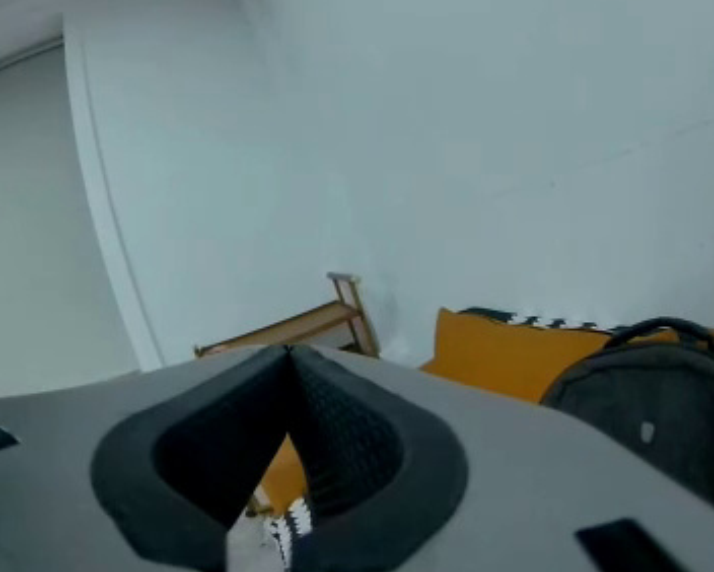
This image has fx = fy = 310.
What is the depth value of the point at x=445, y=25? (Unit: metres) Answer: approx. 0.501 metres
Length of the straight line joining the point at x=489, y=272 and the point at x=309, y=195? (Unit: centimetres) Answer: approx. 89.3 centimetres
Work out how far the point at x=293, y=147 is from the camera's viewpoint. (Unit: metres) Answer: approx. 1.303 metres
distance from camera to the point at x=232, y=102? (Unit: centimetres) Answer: approx. 116.1 centimetres
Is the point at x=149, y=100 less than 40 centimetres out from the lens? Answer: no
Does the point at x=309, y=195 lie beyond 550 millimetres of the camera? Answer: yes
